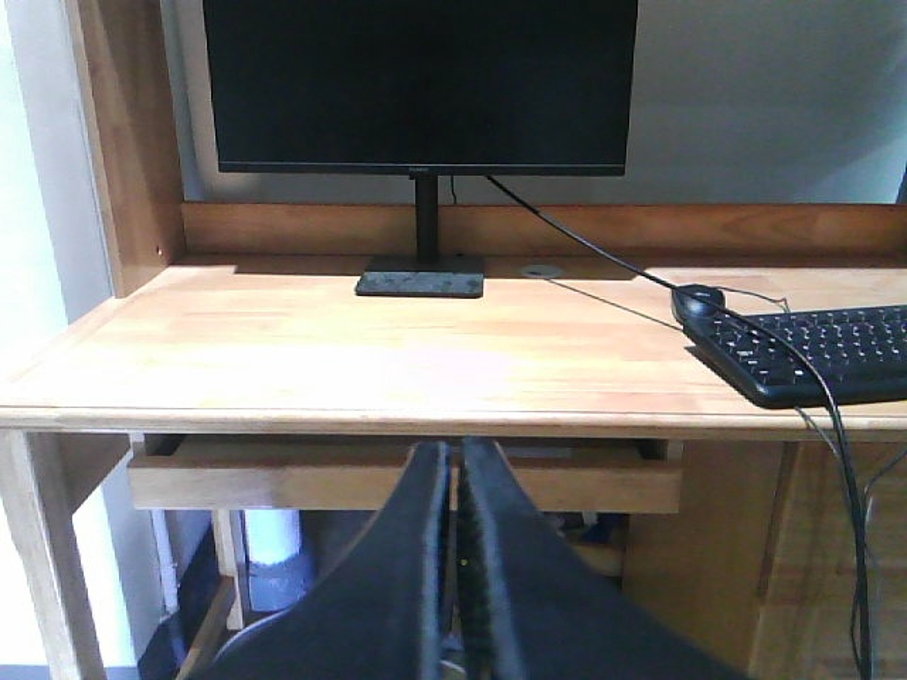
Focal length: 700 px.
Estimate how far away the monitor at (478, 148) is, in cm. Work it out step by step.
Actual size ≈ 53.6 cm
Edges: (217, 148), (627, 148)
Size in pixels = 627 − 217 = 410 px
Depth = focal length × actual size ÷ size in pixels = 700 × 53.6 ÷ 410 = 91.5 cm
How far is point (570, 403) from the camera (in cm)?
66.5
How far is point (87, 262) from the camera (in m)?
0.933
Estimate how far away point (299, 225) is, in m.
1.092
